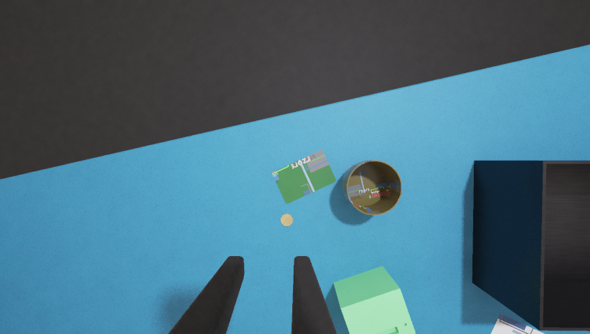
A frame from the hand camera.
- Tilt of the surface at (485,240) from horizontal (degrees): 90
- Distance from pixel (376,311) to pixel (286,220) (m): 0.173
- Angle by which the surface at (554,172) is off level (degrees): 0
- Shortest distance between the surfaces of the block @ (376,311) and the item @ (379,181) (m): 0.095
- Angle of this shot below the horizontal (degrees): 88
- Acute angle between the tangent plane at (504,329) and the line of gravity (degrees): 90
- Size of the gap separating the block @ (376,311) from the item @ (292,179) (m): 0.142
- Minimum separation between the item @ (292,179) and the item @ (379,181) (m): 0.009
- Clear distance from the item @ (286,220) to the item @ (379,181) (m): 0.087
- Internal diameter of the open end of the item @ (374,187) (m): 0.070
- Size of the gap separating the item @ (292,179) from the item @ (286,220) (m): 0.016
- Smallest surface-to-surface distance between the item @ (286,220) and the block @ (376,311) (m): 0.112
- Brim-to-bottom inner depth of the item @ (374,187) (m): 0.056
